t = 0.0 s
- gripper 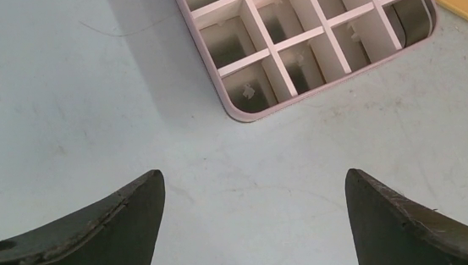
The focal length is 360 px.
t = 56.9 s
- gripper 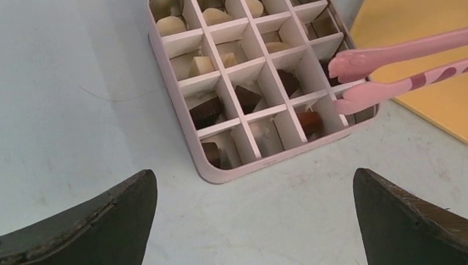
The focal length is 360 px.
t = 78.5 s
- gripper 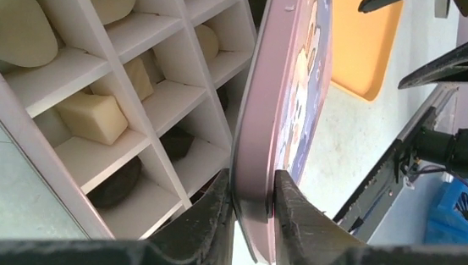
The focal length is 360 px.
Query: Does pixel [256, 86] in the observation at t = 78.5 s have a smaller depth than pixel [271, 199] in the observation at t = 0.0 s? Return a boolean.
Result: true
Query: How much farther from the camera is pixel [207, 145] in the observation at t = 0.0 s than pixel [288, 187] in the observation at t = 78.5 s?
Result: 7.9 in
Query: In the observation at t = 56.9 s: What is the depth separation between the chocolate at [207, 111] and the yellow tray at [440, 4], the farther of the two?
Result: 4.9 in
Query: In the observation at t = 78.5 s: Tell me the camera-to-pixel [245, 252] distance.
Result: 14.5 in
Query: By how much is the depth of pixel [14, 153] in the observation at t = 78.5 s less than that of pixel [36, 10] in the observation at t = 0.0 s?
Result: 4.7 in
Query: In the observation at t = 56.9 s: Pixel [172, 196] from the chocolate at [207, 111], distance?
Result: 3.4 in
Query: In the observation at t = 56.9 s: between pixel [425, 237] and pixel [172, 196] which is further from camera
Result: pixel [172, 196]
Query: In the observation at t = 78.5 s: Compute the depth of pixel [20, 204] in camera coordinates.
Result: 8.0 in
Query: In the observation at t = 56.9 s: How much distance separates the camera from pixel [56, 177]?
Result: 12.9 in
